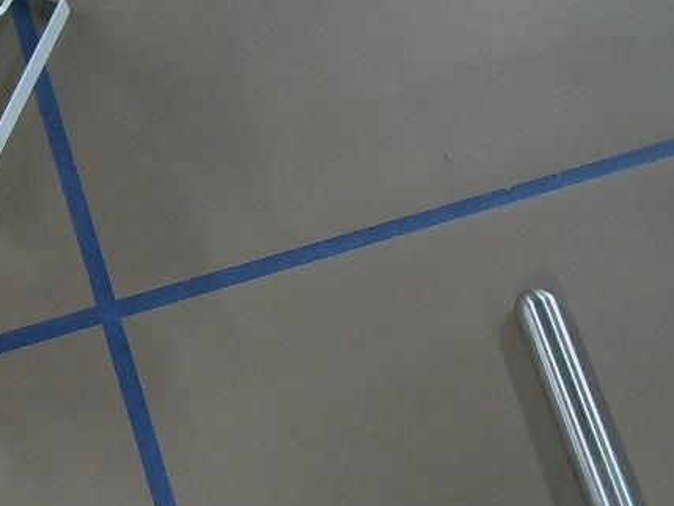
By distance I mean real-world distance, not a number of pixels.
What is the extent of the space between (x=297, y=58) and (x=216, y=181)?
0.089 metres

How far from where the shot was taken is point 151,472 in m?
0.372

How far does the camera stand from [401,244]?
41.8cm

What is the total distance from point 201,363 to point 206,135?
12.8 cm

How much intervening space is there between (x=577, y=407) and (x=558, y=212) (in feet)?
0.384

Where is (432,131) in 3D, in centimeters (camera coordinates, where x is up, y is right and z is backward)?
(7.2, 5.7, -43.8)

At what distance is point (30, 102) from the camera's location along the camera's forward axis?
415 millimetres

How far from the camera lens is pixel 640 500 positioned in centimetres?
39.5

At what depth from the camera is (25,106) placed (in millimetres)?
414

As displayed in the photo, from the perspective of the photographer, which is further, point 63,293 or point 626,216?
point 626,216

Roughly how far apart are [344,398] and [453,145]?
0.163 meters

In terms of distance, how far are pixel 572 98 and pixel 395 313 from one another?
0.179m

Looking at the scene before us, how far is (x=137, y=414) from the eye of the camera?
37.9 cm

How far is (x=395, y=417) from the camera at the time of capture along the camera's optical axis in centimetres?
39.2

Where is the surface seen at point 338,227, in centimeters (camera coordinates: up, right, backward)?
(1.5, 0.1, -41.6)

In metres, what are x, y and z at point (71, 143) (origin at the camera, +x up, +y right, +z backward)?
(0.059, -0.144, -0.411)

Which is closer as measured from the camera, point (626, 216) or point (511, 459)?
point (511, 459)

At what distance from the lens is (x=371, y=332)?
40.3 centimetres

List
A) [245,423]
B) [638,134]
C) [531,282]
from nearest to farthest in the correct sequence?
[245,423] → [531,282] → [638,134]

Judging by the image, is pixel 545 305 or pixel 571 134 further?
pixel 571 134

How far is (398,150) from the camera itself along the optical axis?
0.432 meters

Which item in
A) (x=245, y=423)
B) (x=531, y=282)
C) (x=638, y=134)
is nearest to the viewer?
(x=245, y=423)

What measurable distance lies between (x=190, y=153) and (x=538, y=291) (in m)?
0.209
